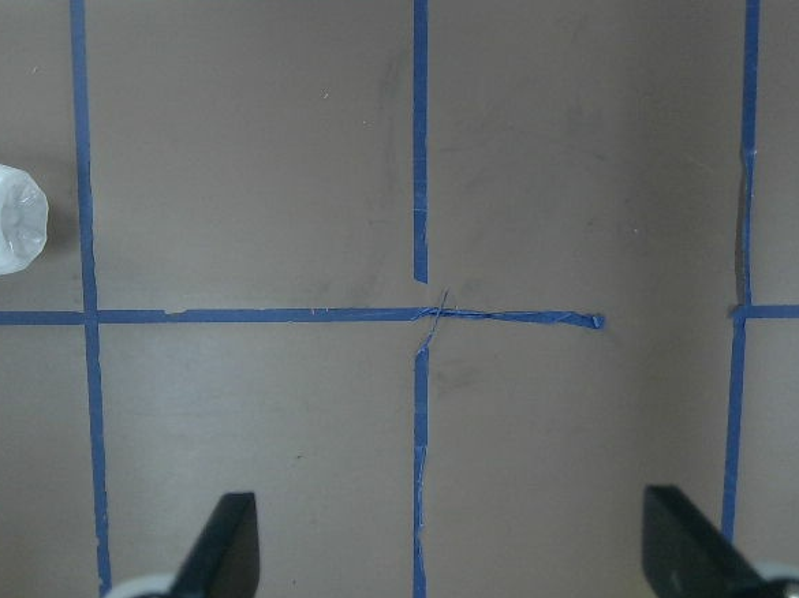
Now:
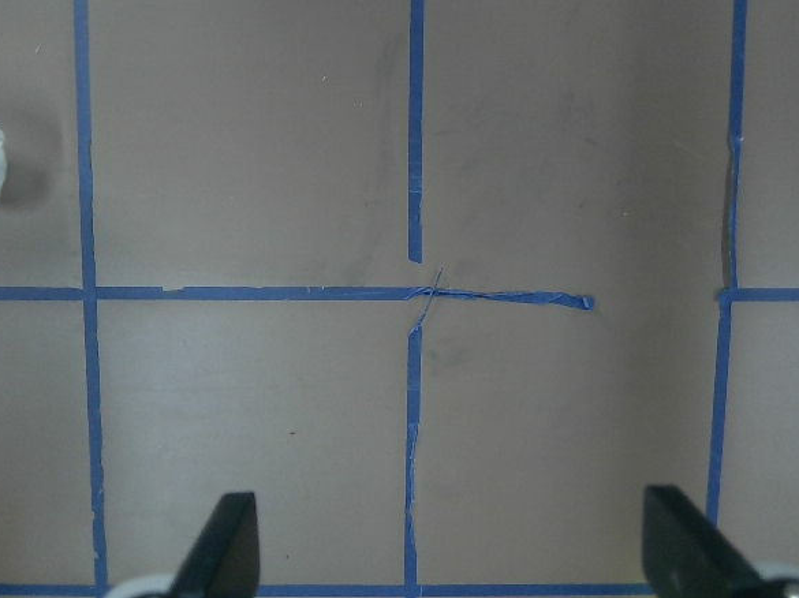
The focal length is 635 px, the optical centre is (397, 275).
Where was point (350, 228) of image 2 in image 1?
[354, 248]
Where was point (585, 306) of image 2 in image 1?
[595, 325]
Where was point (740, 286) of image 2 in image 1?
[755, 302]
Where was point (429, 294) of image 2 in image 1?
[436, 314]
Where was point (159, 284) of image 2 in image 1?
[161, 307]
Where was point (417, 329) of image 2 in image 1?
[423, 350]
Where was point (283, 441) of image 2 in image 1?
[288, 465]
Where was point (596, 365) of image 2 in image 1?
[607, 385]
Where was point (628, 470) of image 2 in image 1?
[641, 491]
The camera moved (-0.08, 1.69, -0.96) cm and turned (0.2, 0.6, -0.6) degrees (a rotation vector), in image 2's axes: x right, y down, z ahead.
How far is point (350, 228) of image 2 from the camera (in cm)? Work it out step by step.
Same point in image 1: (354, 248)
Lens distortion: small
With the camera's turn undone = (354, 248) rotated by (-0.2, -0.6, 0.6) degrees = (348, 250)
Parallax in y = 250 - 228 = 22 px
Pixels from centre = 250 - 275 = -25 px
Depth = (focal length * move down - pixels from centre * move ahead) / parallax = (635 * 1.69 - (-25) * (-0.96)) / 22 = (1073.15 - 24) / 22 = 1049.15 / 22 = 47.7 cm
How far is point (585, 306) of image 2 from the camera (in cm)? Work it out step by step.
Same point in image 1: (595, 325)
Lens distortion: small
With the camera's turn undone = (595, 325) rotated by (-0.2, -0.6, 0.6) degrees = (587, 329)
Parallax in y = 329 - 306 = 23 px
Pixels from centre = 329 - 275 = 54 px
Depth = (focal length * move down - pixels from centre * move ahead) / parallax = (635 * 1.69 - 54 * (-0.96)) / 23 = (1073.15 - (-51.84)) / 23 = 1124.99 / 23 = 48.9 cm
